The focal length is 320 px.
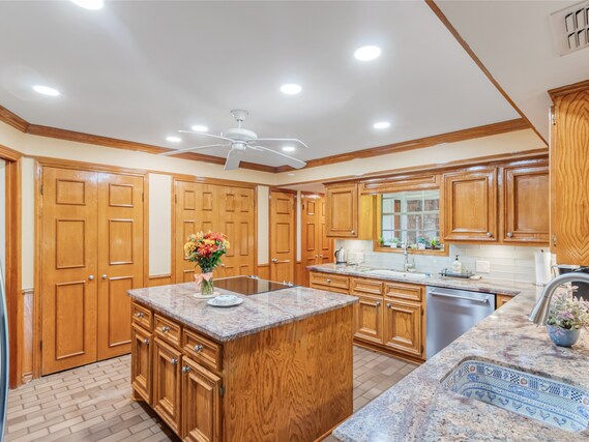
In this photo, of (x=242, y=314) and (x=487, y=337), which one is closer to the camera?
(x=487, y=337)

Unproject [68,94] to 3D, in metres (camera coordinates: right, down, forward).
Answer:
(-1.71, -0.96, 2.43)

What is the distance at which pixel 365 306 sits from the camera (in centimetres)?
390

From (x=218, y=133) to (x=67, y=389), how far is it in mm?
2864

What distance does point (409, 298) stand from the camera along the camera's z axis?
3509 mm

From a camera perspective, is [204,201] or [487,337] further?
[204,201]

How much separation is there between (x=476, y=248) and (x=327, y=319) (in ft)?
7.38

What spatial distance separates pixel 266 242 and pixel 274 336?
11.0ft

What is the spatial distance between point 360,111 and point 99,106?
7.17 ft

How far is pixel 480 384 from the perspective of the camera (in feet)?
4.67

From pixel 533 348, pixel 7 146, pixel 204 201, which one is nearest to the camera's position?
pixel 533 348

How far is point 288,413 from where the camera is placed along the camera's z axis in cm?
203

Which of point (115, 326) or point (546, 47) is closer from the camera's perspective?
point (546, 47)

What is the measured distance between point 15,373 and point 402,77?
13.8 feet

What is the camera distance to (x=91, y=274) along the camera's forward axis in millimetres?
3523

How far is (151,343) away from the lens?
2423 millimetres

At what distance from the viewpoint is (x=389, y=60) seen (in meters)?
1.88

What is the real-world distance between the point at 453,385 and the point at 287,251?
4374 mm

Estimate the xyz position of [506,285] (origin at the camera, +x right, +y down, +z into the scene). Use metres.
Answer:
(2.07, 0.63, 3.10)

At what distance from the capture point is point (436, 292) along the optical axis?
3260 millimetres

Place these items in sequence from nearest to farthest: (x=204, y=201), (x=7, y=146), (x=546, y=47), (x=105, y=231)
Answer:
1. (x=546, y=47)
2. (x=7, y=146)
3. (x=105, y=231)
4. (x=204, y=201)

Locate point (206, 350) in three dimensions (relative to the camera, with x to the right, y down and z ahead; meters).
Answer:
(-0.52, 0.76, 1.88)

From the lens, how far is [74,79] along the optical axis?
217cm
